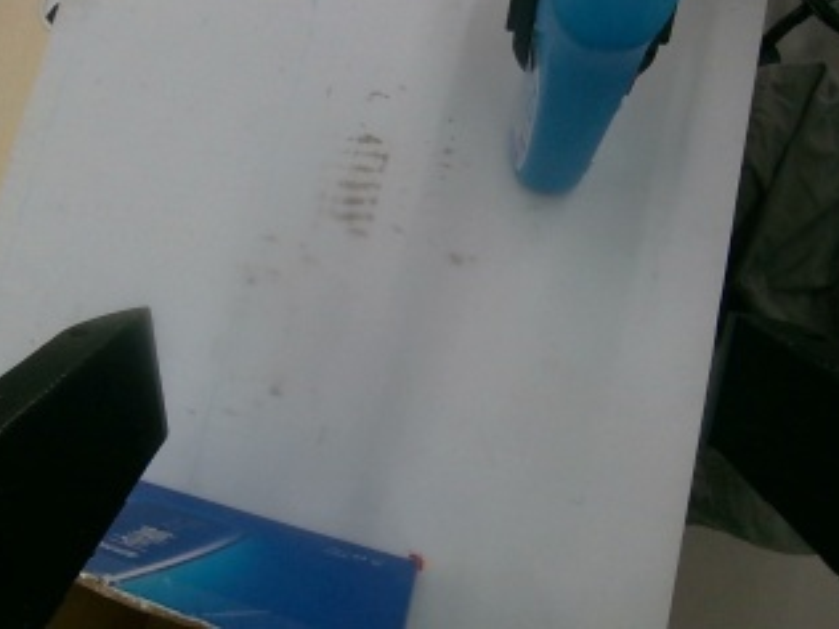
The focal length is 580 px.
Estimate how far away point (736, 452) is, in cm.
8.7
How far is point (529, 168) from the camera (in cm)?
35.1
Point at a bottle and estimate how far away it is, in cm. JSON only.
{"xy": [596, 30], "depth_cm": 22.1}
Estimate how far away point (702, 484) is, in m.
0.430
